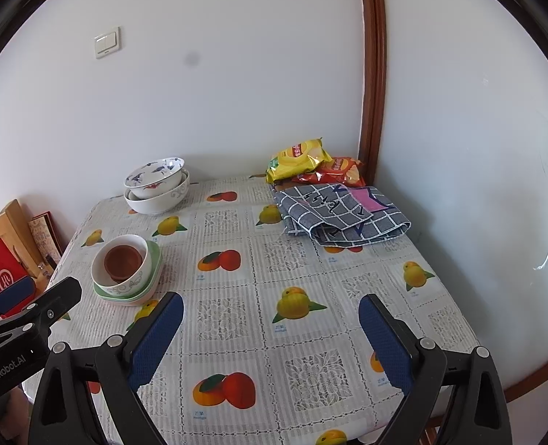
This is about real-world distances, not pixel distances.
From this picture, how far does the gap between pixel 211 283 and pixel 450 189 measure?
1.897 feet

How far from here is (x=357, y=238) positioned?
43.3cm

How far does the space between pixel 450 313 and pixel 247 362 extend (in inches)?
13.99

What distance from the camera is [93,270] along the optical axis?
29.4cm

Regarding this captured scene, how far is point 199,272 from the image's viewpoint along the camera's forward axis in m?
0.392

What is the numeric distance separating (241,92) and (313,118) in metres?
0.240

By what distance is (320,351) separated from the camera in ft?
0.890

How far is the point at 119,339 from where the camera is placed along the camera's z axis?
0.064 metres

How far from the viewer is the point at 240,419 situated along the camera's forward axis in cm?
19.5

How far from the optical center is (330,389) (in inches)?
8.90

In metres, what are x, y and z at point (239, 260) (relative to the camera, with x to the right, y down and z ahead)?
(-0.064, 0.071, 0.416)

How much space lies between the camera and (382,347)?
8.0cm

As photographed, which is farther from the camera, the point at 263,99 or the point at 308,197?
the point at 263,99

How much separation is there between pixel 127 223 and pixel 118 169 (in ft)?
0.766

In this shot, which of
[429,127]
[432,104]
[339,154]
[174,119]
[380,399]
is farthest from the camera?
[339,154]

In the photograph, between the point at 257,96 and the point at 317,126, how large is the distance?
0.717 ft

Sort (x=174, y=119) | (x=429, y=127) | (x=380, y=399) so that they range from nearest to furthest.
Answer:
(x=380, y=399)
(x=429, y=127)
(x=174, y=119)

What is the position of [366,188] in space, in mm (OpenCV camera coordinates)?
(238, -88, 542)

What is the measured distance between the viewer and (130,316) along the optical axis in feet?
1.004

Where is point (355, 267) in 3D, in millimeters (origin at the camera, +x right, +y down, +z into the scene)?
(151, 83, 393)

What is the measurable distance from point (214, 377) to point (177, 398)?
0.064 metres

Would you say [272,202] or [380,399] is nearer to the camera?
[380,399]

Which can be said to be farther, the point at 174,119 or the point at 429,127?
the point at 174,119
